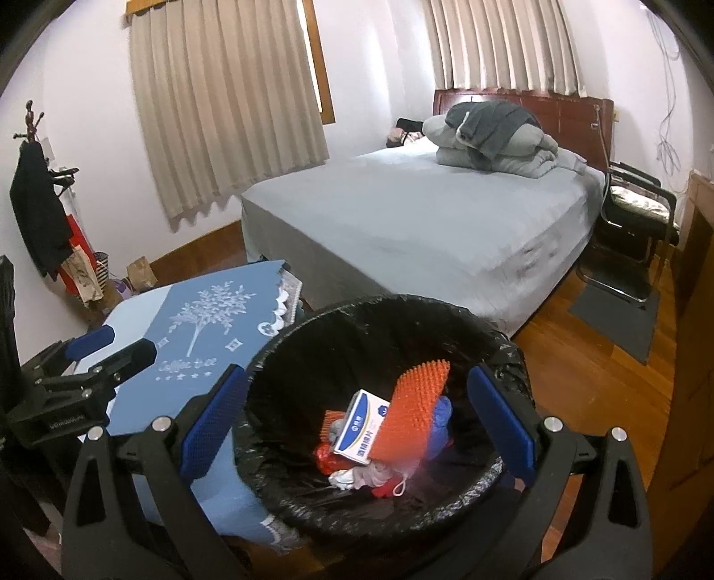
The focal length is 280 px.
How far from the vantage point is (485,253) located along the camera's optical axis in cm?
58.2

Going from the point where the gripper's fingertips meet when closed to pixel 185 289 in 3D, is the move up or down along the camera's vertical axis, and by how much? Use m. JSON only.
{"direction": "up", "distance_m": 0.046}

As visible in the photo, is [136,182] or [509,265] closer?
[509,265]

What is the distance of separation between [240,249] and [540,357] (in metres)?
2.24

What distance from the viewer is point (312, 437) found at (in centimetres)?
39.1

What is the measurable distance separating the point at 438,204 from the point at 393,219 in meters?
0.20

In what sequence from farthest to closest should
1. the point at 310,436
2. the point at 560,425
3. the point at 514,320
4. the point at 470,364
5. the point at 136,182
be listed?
1. the point at 136,182
2. the point at 514,320
3. the point at 310,436
4. the point at 470,364
5. the point at 560,425

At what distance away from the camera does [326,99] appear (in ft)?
6.95

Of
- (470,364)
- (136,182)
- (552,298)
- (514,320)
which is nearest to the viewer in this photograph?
(470,364)

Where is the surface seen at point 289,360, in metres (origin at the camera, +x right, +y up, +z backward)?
(-0.099, -0.097, -0.375)

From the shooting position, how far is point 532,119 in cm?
105.2

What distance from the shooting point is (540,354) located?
2.687ft

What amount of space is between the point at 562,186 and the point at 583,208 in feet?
0.57

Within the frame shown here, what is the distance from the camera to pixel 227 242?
217.8 centimetres

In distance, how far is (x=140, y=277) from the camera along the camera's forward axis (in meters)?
1.72

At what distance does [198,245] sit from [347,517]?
7.863ft

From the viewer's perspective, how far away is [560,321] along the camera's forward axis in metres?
0.92

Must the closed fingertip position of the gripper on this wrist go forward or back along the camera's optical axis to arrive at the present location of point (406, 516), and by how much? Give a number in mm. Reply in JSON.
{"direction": "forward", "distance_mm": 35}

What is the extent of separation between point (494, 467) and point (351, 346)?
0.27 m

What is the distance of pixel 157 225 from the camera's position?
177.2 centimetres

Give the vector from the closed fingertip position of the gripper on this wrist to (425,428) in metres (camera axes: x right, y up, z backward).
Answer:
(0.078, -0.125, -0.161)

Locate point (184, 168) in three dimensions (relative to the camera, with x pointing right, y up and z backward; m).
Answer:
(-1.363, 0.973, -1.665)

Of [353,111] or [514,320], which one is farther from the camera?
[353,111]

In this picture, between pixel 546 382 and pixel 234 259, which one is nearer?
pixel 546 382

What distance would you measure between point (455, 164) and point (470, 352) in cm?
141.2

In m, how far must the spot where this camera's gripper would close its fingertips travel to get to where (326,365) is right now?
0.29

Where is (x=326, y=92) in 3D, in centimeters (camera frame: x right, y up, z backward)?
(-30.4, 191.0, -207.7)
